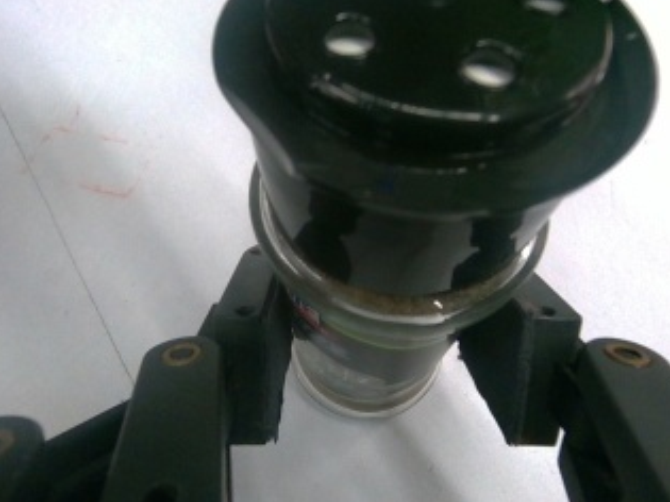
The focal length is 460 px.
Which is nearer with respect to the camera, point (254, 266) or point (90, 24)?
point (254, 266)

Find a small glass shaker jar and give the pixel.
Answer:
[366,364]

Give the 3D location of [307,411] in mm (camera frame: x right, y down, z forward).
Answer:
(-7, 43, 124)

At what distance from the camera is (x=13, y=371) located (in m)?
0.129

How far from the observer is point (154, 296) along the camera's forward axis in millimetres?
141

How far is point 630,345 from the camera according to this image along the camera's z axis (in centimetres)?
6.8

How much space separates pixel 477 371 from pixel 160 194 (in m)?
0.119

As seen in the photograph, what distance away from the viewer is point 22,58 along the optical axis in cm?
19.1

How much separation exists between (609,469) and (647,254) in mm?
114

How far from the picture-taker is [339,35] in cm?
3.7

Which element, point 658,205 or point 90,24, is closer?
point 658,205

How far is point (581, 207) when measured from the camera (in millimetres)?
158

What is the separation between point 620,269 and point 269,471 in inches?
4.82

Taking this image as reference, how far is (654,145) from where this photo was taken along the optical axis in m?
0.172

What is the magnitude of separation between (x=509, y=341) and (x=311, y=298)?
1.59 inches

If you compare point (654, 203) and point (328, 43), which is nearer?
point (328, 43)

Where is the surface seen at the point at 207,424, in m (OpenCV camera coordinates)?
(-0.014, 0.020, 0.052)

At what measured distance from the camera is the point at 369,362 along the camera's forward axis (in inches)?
2.66
